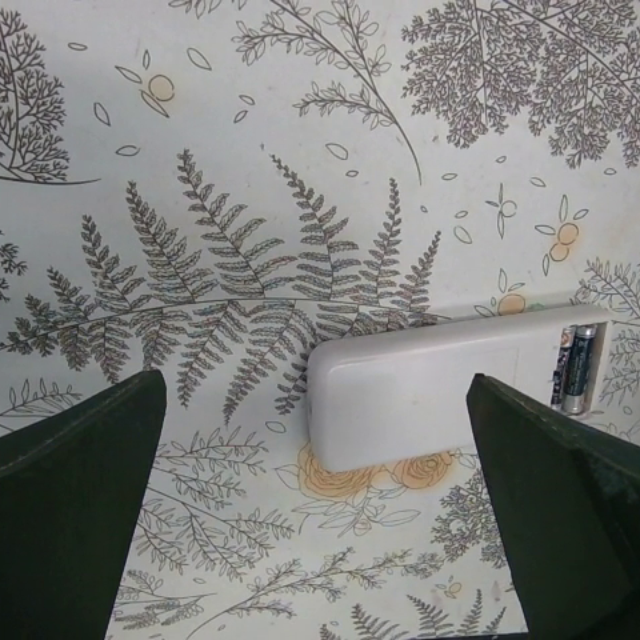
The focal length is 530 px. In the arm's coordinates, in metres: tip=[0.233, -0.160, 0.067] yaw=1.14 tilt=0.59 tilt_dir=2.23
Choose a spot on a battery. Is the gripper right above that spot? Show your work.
Battery: at (586, 334)
Going straight down, the gripper lands at: (277, 325)
Error right in the picture ≈ 0.127 m
Error up in the picture ≈ -0.011 m
Picture right, in the arm's axes = (cos(yaw), sin(yaw)) = (cos(1.14), sin(1.14)) = (0.418, 0.909)
Picture up, in the arm's axes = (-sin(yaw), cos(yaw)) = (-0.909, 0.418)
Move = error right × picture right + error up × picture up = 0.127 × (0.418, 0.909) + (-0.011) × (-0.909, 0.418) = (0.063, 0.111) m
New position = tip + move = (0.233, -0.160) + (0.063, 0.111) = (0.296, -0.049) m
Distance to move = √(0.063² + 0.111²) = 0.128 m
Lined up (within 0.02 m)? 0.128 ≥ 0.02, so no
